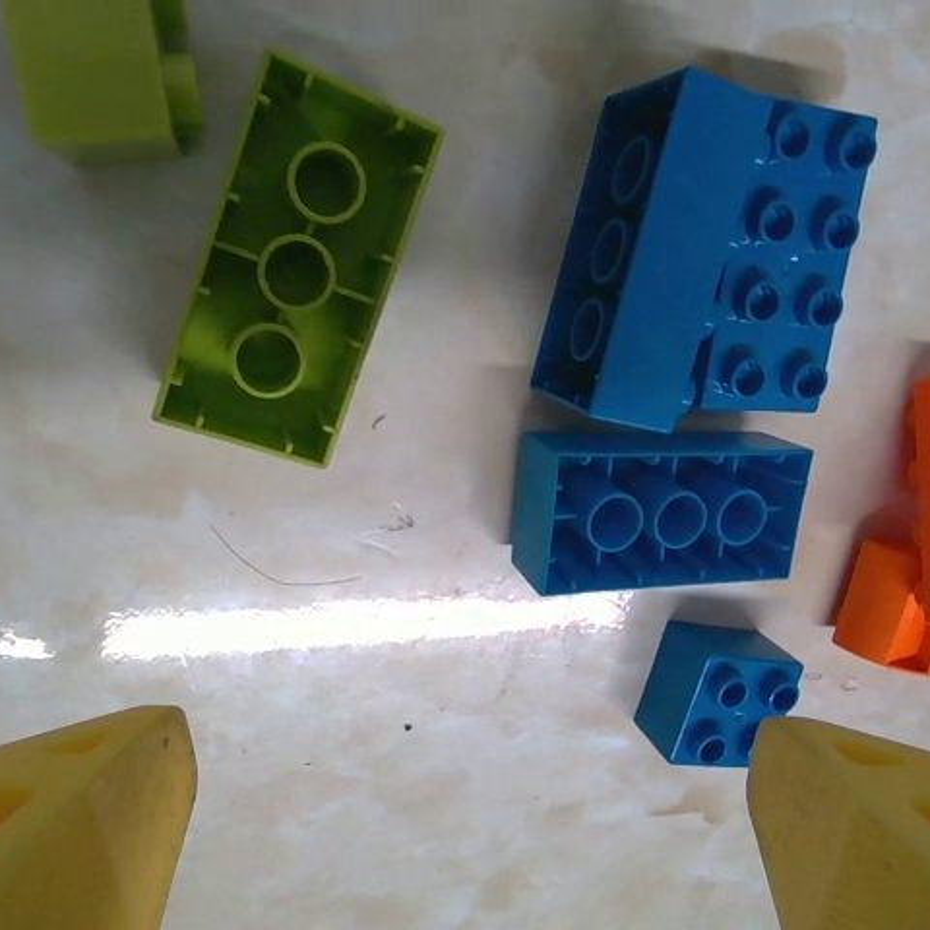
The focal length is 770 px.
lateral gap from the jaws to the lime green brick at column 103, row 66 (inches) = 2.1 left
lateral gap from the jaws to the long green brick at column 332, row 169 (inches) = 1.0 left
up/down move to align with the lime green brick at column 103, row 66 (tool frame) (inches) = 3.0 up
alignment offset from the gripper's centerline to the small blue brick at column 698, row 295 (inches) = 1.7 right / 1.5 up
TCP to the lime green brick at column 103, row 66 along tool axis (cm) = 5.1
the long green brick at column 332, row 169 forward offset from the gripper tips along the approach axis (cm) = 7.3
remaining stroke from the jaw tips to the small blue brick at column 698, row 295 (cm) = 7.5
